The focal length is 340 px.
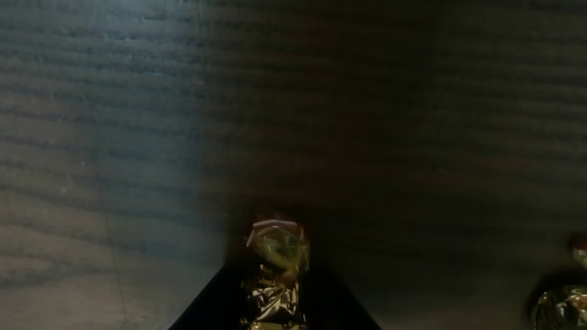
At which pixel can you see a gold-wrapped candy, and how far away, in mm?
(276, 255), 84 mm

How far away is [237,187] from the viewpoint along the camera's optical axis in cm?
8.2

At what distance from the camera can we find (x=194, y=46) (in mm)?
67

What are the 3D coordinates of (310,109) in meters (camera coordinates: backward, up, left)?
(-0.074, 0.012, -0.004)

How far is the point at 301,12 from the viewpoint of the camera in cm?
6.5

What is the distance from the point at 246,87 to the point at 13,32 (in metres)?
0.047

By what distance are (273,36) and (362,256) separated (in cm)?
6.1

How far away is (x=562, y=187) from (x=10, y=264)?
5.81 inches

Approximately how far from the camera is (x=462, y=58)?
7.0 centimetres

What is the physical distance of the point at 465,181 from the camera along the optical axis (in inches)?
3.26

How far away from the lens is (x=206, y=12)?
64 mm

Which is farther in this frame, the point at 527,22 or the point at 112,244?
the point at 112,244

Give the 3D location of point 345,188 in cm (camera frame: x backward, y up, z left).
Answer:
(-8.3, -0.6, -1.3)

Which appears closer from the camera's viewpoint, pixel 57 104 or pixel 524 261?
pixel 57 104

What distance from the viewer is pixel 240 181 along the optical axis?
3.20 inches

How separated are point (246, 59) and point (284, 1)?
0.013m

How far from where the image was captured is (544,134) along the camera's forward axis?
0.078 meters

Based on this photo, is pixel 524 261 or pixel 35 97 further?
pixel 524 261
